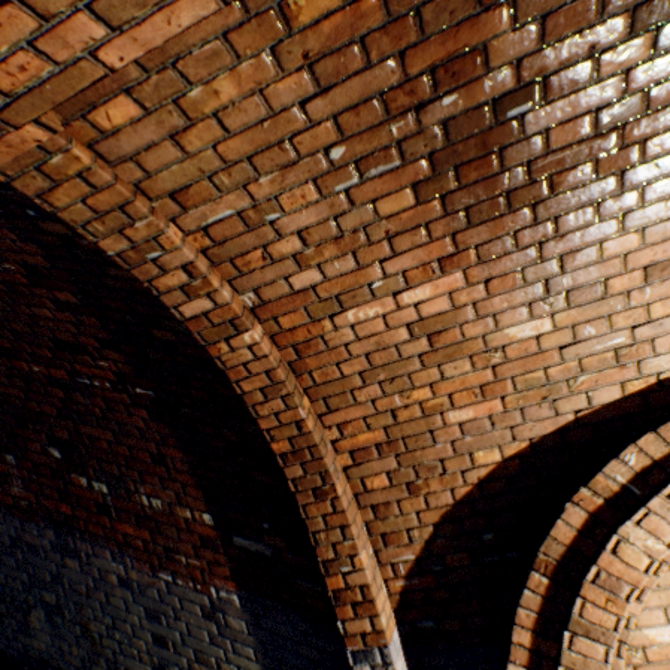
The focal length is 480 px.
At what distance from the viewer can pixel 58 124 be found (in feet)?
4.46

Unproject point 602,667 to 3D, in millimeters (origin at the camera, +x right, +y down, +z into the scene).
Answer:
(1252, 1565, 2139)

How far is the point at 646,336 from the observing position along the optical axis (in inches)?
86.1

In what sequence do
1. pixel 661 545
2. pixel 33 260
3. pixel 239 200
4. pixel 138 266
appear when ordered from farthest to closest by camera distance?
pixel 33 260 → pixel 661 545 → pixel 138 266 → pixel 239 200

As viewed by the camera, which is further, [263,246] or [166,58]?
[263,246]

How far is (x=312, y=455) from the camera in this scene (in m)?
2.54

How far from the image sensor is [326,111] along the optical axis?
5.00 feet

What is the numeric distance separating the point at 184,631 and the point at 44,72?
3391 millimetres

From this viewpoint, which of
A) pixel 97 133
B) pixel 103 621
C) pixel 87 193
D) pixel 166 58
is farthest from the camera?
pixel 103 621

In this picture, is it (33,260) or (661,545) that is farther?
(33,260)

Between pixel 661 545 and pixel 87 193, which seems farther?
pixel 661 545

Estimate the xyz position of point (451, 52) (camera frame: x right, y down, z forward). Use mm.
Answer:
(332, -798, 1426)

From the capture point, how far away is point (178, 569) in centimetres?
319

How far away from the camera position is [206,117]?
1.47m

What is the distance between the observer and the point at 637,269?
6.70 ft

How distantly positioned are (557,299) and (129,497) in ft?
9.85

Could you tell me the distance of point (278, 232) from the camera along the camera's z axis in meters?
1.91

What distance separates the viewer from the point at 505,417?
244cm

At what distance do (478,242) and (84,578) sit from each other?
3.60 m

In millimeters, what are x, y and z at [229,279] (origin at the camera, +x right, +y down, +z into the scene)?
(-457, -230, 2078)

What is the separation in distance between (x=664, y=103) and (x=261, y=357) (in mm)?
1796

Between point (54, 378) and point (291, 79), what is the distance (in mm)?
2758

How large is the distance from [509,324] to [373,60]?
4.26ft
